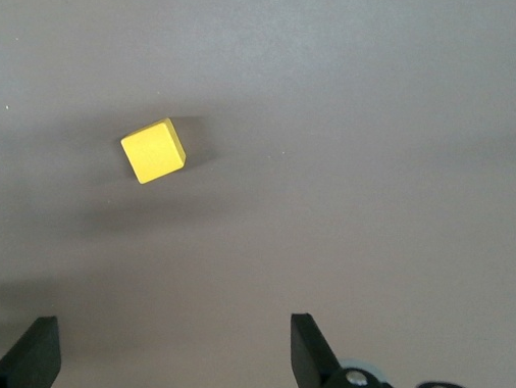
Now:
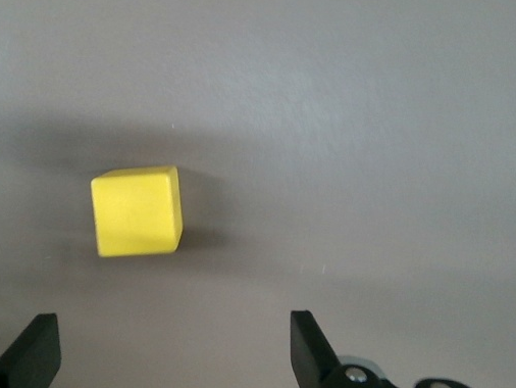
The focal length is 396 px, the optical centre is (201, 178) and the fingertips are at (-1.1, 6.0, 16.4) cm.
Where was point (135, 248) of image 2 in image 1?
[160, 173]
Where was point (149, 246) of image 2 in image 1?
[168, 169]
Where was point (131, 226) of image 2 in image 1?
[153, 160]
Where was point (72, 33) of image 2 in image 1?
[76, 53]
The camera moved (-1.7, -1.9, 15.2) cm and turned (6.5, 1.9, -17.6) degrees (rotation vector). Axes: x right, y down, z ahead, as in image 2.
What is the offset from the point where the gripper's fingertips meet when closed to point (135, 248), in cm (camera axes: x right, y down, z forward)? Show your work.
Match in image 1: (160, 173)
Lens distortion: small
Corrected for the turn = (160, 173) rotated by (-6.5, -1.9, 17.6) degrees = (143, 203)
Disparity in y = 203 − 248 = -45 px
Pixels from centre = 203 − 178 = 25 px
Depth = (focal length × move down − pixels from centre × move ahead) ÷ disparity = (396 × (-1.9) − 25 × 15.2) ÷ (-45) = (-752.4 − 380) ÷ (-45) = -1132.4 ÷ (-45) = 25.2 cm
Right of the camera = (x − centre x) × depth ÷ focal length = (135 − 201) × 25.2 ÷ 396 = -4.2 cm
Down from the camera = (y − centre y) × depth ÷ focal length = (248 − 178) × 25.2 ÷ 396 = 4.5 cm
From the fingertips = (right, down, depth) − fingertips = (-4.2, 4.5, 25.2) − (-1.1, 6.0, 16.4) = (-3.1, -1.5, 8.8) cm
If I closed now, would that point be between the fingertips? no
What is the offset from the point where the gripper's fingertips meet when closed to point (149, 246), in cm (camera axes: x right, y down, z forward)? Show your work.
Match in image 1: (168, 169)
Lens distortion: small
Corrected for the turn = (168, 169) rotated by (-6.5, -1.9, 17.6) degrees = (152, 202)
Disparity in y = 202 − 246 = -44 px
Pixels from centre = 202 − 178 = 24 px
Depth = (focal length × move down − pixels from centre × move ahead) ÷ disparity = (396 × (-1.9) − 24 × 15.2) ÷ (-44) = (-752.4 − 364.8) ÷ (-44) = -1117.2 ÷ (-44) = 25.4 cm
Right of the camera = (x − centre x) × depth ÷ focal length = (149 − 201) × 25.4 ÷ 396 = -3.3 cm
Down from the camera = (y − centre y) × depth ÷ focal length = (246 − 178) × 25.4 ÷ 396 = 4.4 cm
From the fingertips = (right, down, depth) − fingertips = (-3.3, 4.4, 25.4) − (-1.1, 6.0, 16.4) = (-2.2, -1.6, 9.0) cm
If I closed now, would that point be between the fingertips? no
